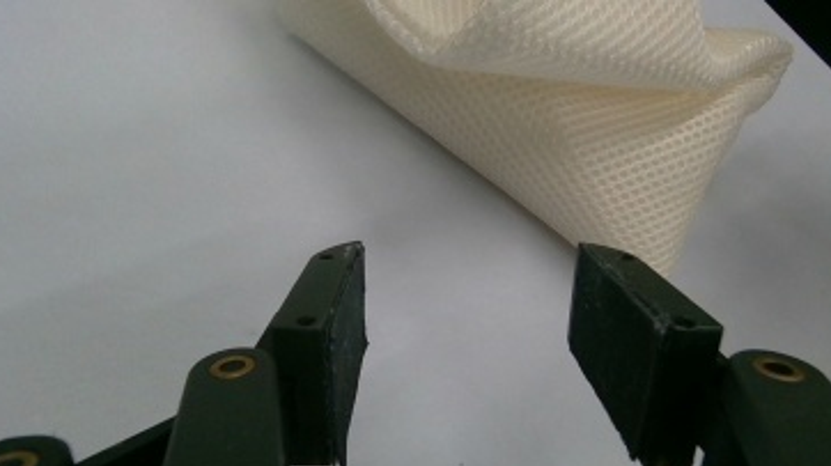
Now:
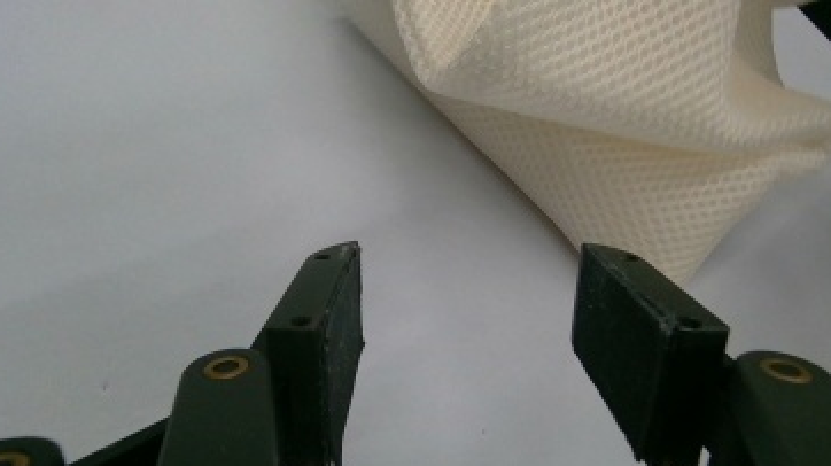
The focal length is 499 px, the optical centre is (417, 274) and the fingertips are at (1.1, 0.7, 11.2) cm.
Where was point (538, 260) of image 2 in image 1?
[524, 254]
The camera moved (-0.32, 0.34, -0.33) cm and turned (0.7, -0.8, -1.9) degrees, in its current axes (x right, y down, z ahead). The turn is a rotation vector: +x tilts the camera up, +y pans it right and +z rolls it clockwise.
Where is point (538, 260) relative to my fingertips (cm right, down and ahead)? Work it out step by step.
Same point in image 1: (524, 254)
Lens distortion: small
With the camera's turn undone = (524, 254) rotated by (-0.7, 0.8, 1.9) degrees = (532, 264)
Parallax in x = 532 − 538 = -6 px, too small to triangulate
Depth by eye ≈ 21.1 cm
Right of the camera = (x − centre x) × depth / focal length = (538 − 417) × 21.1 / 499 = 5.1 cm
Down from the camera = (y − centre y) × depth / focal length = (260 − 274) × 21.1 / 499 = -0.6 cm
Offset = (right, down, depth) − fingertips = (5.1, -0.6, 21.1) − (1.1, 0.7, 11.2) = (4.0, -1.3, 9.9) cm
Between the fingers? no
